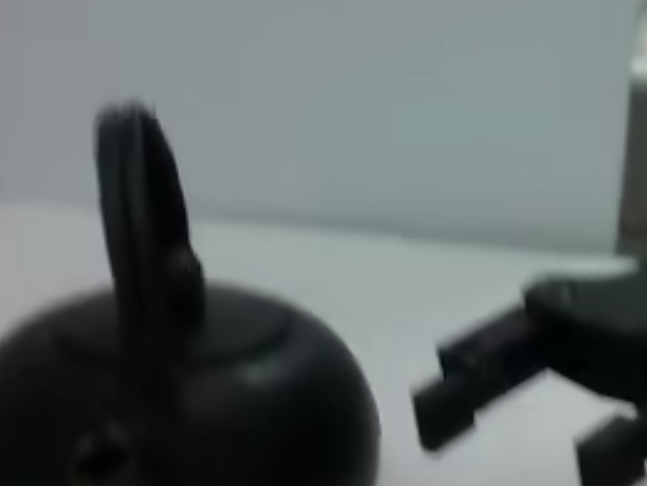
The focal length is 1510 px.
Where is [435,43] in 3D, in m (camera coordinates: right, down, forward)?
(0.063, -0.113, 0.844)

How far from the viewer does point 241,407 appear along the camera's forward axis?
0.44 m

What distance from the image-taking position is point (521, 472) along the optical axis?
58.4cm

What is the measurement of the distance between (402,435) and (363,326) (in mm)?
129

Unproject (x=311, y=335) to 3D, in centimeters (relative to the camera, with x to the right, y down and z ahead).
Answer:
(-0.4, 2.9, 47.7)

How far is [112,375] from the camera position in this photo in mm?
441

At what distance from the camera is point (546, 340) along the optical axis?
0.44m

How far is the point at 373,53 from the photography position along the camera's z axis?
0.85m

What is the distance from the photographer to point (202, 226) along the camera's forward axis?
899mm

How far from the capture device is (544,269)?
0.83 m

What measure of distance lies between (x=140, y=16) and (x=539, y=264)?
10.75 inches

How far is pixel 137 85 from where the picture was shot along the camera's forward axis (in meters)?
0.90

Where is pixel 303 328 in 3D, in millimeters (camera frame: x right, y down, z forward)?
(-6, 27, 479)

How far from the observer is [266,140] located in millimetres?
888

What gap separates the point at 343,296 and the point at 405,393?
0.13 m

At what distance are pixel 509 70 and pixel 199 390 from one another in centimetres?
44.6

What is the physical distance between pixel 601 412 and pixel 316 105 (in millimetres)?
304

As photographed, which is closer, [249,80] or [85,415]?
[85,415]

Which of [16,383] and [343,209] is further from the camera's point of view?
[343,209]

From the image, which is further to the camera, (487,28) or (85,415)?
(487,28)
